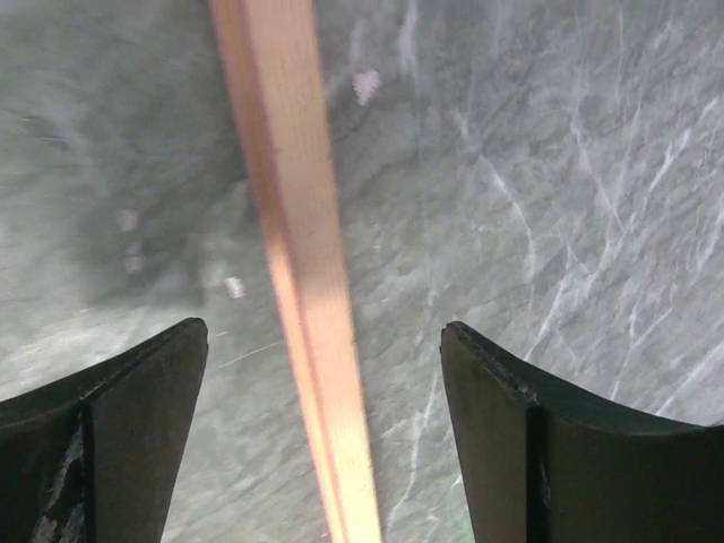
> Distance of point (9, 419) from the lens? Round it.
0.07 meters or so.
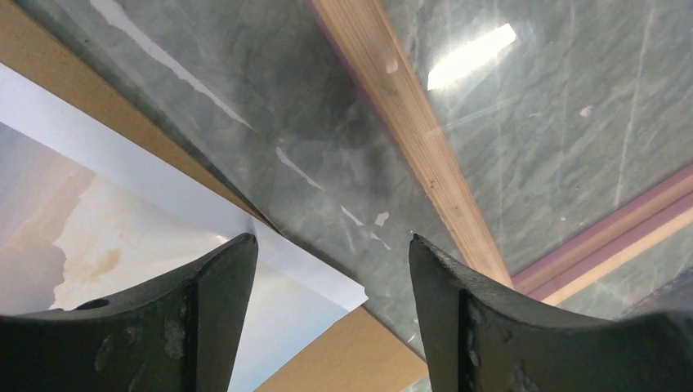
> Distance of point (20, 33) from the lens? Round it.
0.10 meters or so.
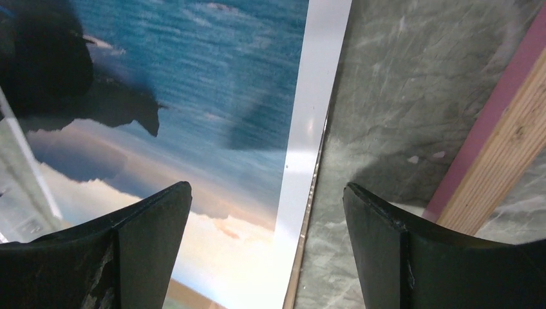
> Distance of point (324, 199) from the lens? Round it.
0.16 meters or so.
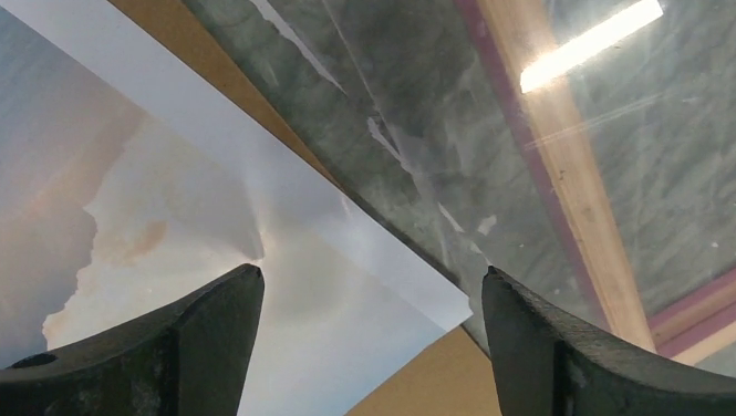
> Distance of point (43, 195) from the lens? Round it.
0.14 meters or so.
